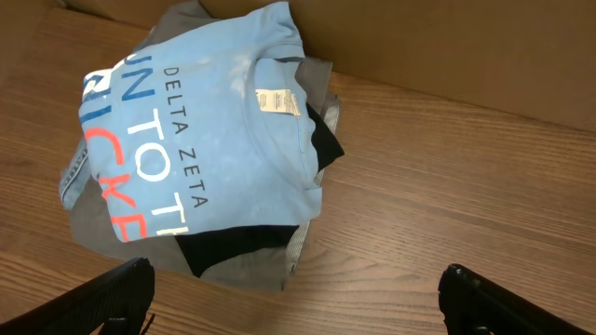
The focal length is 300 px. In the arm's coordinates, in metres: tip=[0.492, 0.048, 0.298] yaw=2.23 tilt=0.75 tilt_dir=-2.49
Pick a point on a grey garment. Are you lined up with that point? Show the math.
Grey garment: at (253, 271)
Where the gripper would land if lowered straight down: (297, 264)
Gap right in the picture ≈ -0.048 m
Gap up in the picture ≈ -0.007 m
Picture right, in the arm's axes = (cos(yaw), sin(yaw)) = (cos(2.23), sin(2.23)) = (-0.612, 0.790)
Picture up, in the arm's axes = (-sin(yaw), cos(yaw)) = (-0.790, -0.612)
Move = gap right × picture right + gap up × picture up = -0.048 × (-0.612, 0.790) + (-0.007) × (-0.790, -0.612) = (0.035, -0.034) m
Target = tip + move = (0.492, 0.048) + (0.035, -0.034) = (0.527, 0.014) m
Distance to move = √(0.035² + (-0.034)²) = 0.049 m
Lined up (within 0.02 m)? 0.049 ≥ 0.02, so no
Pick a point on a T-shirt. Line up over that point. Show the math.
T-shirt: at (203, 161)
Where the gripper would land if lowered straight down: (297, 264)
Gap right in the picture ≈ -0.091 m
Gap up in the picture ≈ 0.096 m
Picture right, in the arm's axes = (cos(yaw), sin(yaw)) = (cos(2.23), sin(2.23)) = (-0.612, 0.790)
Picture up, in the arm's axes = (-sin(yaw), cos(yaw)) = (-0.790, -0.612)
Move = gap right × picture right + gap up × picture up = -0.091 × (-0.612, 0.790) + 0.096 × (-0.790, -0.612) = (-0.020, -0.131) m
Target = tip + move = (0.492, 0.048) + (-0.020, -0.131) = (0.472, -0.083) m
Distance to move = √((-0.020)² + (-0.131)²) = 0.133 m
Lined up before moving (within 0.02 m)? 0.133 ≥ 0.02, so no
